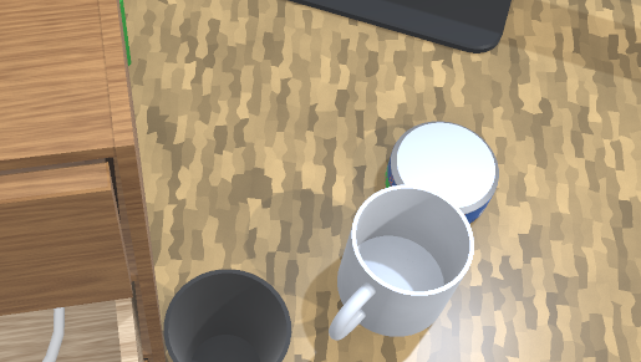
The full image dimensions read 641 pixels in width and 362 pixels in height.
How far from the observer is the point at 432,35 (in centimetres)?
81.3

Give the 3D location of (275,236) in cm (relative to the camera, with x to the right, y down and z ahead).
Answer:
(-3.5, 4.4, 71.1)

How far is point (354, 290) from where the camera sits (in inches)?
25.69

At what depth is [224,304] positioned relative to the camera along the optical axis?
0.627 meters

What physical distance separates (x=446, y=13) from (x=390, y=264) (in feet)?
0.827

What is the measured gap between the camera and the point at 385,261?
70.6cm

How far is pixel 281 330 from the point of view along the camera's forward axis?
0.595 metres

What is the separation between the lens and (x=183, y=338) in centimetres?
61.9

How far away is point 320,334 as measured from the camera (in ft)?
2.217

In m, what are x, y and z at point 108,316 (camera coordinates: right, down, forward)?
(-0.126, 0.081, 0.532)

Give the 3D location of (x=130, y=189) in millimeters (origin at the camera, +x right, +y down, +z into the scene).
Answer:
(-75, 3, 353)

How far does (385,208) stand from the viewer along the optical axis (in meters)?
0.672

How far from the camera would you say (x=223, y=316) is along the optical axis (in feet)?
2.104

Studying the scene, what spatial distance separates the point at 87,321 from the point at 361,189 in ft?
0.923
